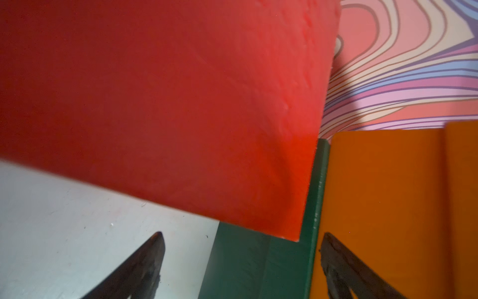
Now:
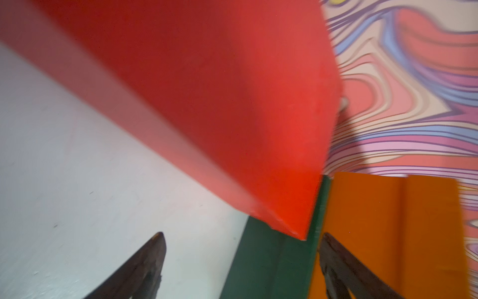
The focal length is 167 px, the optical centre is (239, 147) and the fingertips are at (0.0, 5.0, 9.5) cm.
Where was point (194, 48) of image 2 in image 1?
out of view
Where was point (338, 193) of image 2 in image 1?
[340, 161]
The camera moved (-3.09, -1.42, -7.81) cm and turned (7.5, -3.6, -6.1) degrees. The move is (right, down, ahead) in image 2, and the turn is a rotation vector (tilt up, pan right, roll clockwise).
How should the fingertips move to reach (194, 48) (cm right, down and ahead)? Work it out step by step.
Same point in image 1: out of view, so can't triangulate
Depth by eye ≈ 9.2 cm
Right of the camera ≈ -2.5 cm
Down from the camera ≈ -5.1 cm
From the fingertips = (right, down, depth) - fingertips = (-2.5, -5.1, 9.2) - (0.0, 5.0, 9.5) = (-2.5, -10.1, -0.3) cm
Between the fingers? no
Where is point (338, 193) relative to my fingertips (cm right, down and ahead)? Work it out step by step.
Same point in image 1: (340, 161)
Lens distortion: small
Corrected for the turn = (340, 161) rotated by (-7.5, 3.6, 6.1) degrees = (354, 197)
Parallax in x = 354 - 338 = 16 px
Pixels from centre = 354 - 239 = 115 px
Depth = (focal length × move right - pixels from centre × move ahead) / parallax = (167 × (-3.09) - 115 × (-7.81)) / 16 = (-516.03 - (-898.15)) / 16 = 382.12 / 16 = 23.9 cm
Right of the camera ≈ 14.2 cm
Down from the camera ≈ 6.2 cm
From the fingertips = (right, down, depth) - fingertips = (14.2, 6.2, 23.9) - (0.0, 5.0, 9.5) = (14.2, 1.2, 14.4) cm
Between the fingers? no
